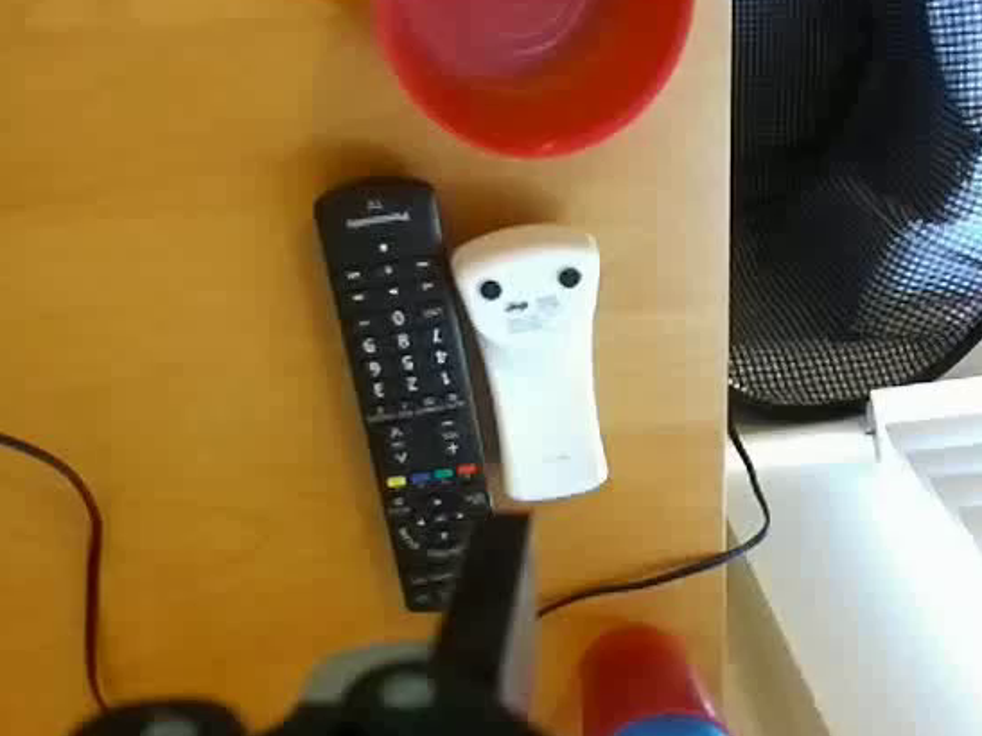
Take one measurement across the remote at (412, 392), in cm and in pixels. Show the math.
Actual span ~ 4.8 cm
Endpoints: (360, 404), (467, 380)
Span in the image = sqrt((467 - 360)**2 + (404 - 380)**2) = 110 px
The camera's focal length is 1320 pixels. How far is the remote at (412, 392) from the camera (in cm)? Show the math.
Depth = focal length * actual span / span in the image = 1320 * 4.8 / 110 = 57.6 cm
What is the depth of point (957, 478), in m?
0.965
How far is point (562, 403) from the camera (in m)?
0.594
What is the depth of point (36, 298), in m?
0.550
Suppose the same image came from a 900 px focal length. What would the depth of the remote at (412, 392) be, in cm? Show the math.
Depth = focal length * actual span / span in the image = 900 * 4.8 / 110 = 39.3 cm
